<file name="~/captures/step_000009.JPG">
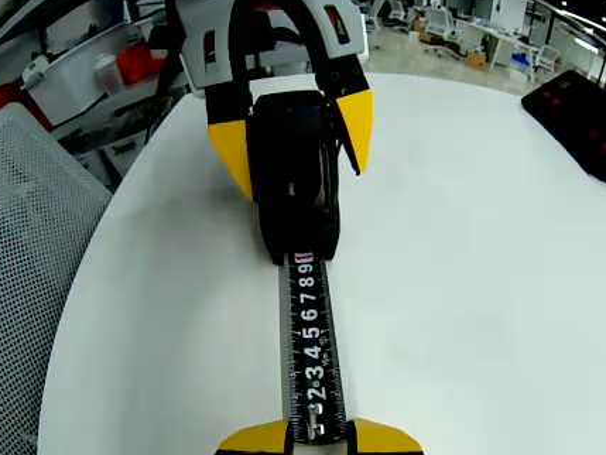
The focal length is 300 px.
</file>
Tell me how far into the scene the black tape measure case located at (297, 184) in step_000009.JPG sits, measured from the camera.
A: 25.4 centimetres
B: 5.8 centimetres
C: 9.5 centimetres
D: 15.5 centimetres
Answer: D
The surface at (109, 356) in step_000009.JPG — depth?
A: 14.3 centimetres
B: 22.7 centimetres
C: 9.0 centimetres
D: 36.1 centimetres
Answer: A
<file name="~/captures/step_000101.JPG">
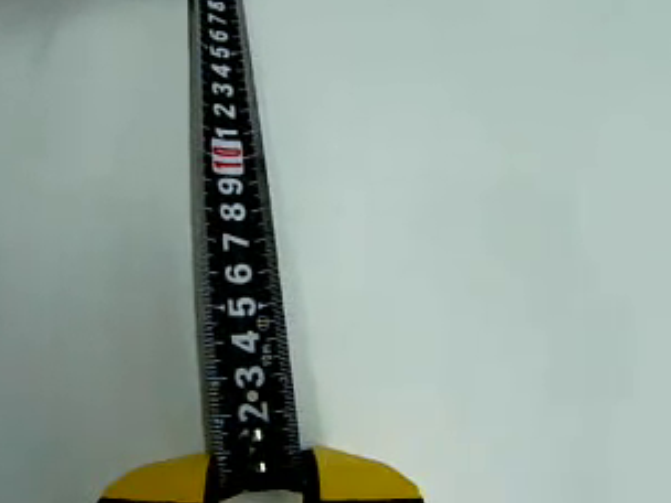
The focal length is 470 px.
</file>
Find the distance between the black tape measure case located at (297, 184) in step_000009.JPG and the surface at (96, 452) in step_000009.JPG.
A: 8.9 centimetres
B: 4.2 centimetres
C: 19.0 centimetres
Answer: C
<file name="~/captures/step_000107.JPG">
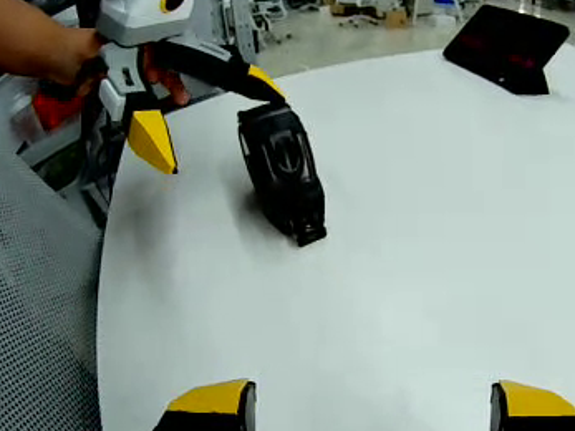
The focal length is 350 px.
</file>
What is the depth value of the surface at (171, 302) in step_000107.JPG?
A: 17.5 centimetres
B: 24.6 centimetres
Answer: B
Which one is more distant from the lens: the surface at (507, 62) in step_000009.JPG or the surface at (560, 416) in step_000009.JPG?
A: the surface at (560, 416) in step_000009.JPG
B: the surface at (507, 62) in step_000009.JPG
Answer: B
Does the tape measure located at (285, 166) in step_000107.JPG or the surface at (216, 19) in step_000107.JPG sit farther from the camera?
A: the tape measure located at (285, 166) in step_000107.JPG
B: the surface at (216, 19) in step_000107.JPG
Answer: B
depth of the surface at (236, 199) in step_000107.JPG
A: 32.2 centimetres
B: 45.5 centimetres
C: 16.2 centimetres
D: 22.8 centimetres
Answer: A
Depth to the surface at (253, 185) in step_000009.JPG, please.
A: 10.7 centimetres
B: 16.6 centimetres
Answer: B
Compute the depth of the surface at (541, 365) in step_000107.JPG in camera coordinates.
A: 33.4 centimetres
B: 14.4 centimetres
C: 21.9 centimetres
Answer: B
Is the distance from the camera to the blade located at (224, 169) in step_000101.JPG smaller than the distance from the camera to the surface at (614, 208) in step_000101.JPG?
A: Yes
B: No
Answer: A
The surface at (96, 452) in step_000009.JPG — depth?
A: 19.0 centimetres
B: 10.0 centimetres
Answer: B
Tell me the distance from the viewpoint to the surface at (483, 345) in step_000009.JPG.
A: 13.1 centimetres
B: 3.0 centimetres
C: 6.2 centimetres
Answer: A
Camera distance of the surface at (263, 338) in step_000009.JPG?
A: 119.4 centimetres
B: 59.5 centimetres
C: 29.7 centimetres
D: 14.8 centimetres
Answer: D
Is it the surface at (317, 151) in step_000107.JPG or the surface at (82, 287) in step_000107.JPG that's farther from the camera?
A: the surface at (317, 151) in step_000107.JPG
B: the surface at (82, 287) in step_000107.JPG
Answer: A
